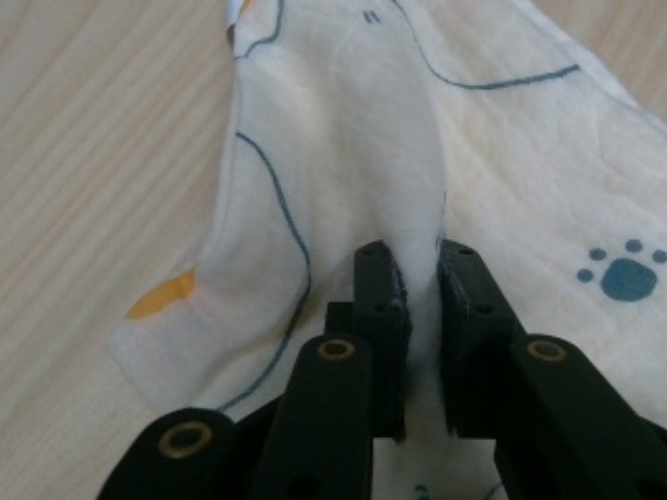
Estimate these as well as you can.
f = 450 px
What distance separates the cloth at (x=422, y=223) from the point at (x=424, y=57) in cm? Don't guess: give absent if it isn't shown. 4.4
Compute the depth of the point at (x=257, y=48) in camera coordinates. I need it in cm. 11.5
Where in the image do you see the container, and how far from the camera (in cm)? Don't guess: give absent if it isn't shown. absent
